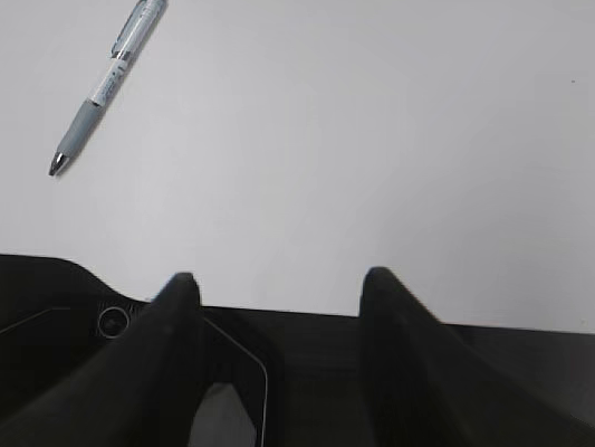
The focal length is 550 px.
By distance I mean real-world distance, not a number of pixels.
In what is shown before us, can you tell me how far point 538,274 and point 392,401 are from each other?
287mm

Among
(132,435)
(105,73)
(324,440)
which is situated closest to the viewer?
(132,435)

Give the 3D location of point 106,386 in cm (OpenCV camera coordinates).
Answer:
(-2.7, 2.3, 7.7)

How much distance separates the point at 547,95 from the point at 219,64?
0.213 meters

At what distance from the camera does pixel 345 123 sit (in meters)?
0.355

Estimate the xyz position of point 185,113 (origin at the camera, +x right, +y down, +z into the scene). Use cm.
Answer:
(-7.3, -7.2, 35.6)

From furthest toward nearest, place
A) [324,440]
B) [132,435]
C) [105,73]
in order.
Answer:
[324,440], [105,73], [132,435]

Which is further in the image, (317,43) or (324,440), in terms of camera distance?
(324,440)

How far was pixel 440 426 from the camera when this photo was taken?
7.1 centimetres

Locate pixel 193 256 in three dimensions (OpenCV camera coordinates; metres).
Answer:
(-0.067, 0.021, 0.353)

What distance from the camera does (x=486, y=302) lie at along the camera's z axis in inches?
13.80

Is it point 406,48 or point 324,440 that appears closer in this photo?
point 406,48

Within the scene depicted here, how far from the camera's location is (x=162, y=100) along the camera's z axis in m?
0.356

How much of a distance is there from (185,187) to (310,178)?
82 millimetres

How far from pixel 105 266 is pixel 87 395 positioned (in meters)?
0.294

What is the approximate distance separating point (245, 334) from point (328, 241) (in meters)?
0.770

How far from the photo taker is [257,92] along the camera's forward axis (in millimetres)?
356

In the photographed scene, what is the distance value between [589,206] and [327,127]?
17.3 centimetres

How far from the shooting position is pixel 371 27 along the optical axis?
1.169 feet

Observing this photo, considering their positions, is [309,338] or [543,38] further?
[309,338]

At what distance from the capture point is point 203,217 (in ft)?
1.161

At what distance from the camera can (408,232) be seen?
0.352 meters

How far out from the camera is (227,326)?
1.083 m
